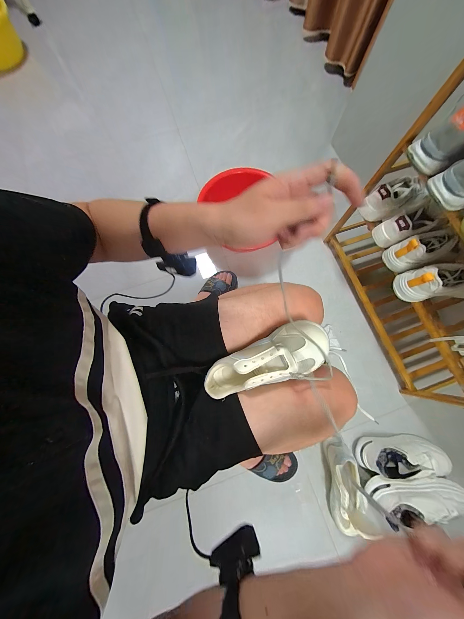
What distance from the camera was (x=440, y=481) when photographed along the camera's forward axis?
644 millimetres

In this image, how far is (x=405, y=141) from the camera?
0.497m

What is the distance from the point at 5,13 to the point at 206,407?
2225 mm

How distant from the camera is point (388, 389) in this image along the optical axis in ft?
2.585

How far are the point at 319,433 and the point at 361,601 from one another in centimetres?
20.8

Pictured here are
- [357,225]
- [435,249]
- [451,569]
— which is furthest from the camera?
[357,225]

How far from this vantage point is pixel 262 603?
0.715 ft

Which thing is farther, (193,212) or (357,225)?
(357,225)

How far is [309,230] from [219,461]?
44.5 centimetres

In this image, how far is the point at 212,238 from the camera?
254 mm

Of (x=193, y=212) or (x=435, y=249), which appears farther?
(x=435, y=249)

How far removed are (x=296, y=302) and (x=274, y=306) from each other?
0.153 ft

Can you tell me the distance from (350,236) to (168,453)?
3.327 feet

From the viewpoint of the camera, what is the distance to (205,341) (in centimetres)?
43.3

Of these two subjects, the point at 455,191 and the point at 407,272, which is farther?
the point at 407,272

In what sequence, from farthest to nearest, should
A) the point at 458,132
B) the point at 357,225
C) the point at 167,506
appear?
the point at 357,225 > the point at 167,506 > the point at 458,132

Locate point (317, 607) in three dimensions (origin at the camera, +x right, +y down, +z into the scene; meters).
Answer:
(0.083, 0.288, 0.196)

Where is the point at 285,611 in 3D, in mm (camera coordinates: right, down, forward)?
(55, 307, 206)

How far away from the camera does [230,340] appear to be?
1.364ft

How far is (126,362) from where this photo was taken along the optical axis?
0.331 meters

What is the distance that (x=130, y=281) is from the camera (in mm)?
838

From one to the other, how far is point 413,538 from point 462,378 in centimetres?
54.3

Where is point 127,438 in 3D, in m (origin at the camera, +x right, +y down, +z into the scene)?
(-0.156, 0.193, 0.303)
